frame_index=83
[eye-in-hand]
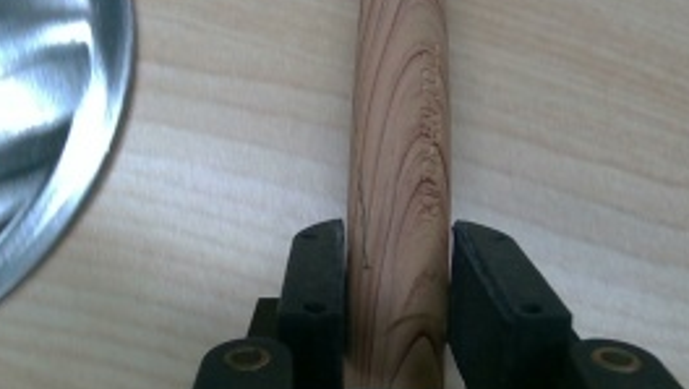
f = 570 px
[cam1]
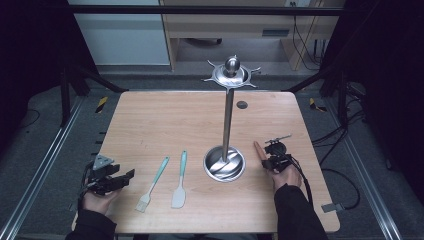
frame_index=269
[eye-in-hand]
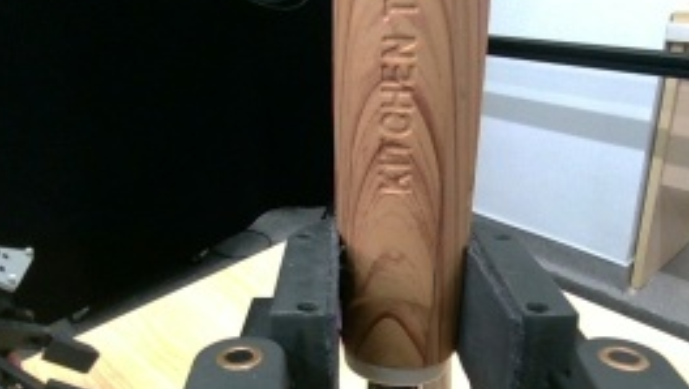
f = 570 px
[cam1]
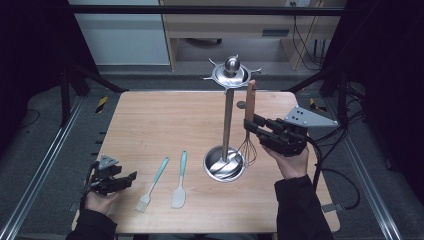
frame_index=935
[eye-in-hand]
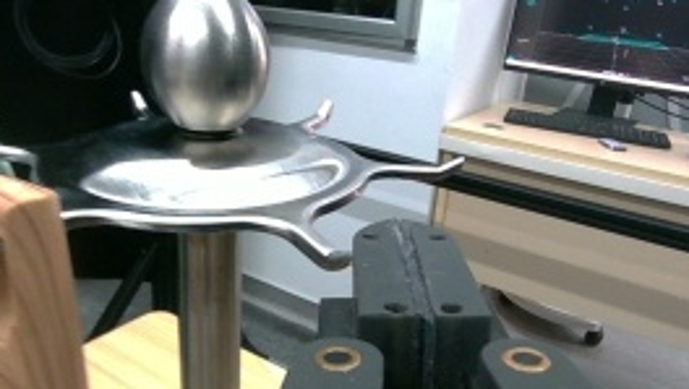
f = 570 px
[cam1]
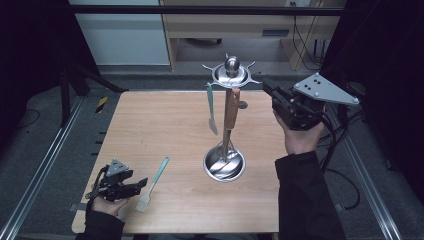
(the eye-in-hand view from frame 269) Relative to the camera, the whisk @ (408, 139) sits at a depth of 89 mm.
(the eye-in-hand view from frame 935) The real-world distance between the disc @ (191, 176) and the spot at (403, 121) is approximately 1445 mm.
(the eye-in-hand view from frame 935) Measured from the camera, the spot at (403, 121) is 1558 mm away.
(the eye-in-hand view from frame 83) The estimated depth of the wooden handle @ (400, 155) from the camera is 93 mm.
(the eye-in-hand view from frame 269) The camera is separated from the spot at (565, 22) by 1468 mm.
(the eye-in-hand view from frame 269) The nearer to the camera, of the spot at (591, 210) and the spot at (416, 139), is the spot at (416, 139).
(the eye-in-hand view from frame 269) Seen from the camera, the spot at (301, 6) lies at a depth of 1654 mm.
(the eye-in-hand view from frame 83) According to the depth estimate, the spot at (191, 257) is 127 mm from the camera.
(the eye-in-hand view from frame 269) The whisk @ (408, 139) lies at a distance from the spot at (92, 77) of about 1469 mm.
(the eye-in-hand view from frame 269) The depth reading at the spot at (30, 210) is 1391 mm.
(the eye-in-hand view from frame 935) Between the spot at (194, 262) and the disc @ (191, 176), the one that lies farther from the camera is the spot at (194, 262).
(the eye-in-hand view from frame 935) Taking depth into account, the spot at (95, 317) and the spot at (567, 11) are 1676 mm apart.
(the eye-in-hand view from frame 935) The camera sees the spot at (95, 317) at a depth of 1746 mm.
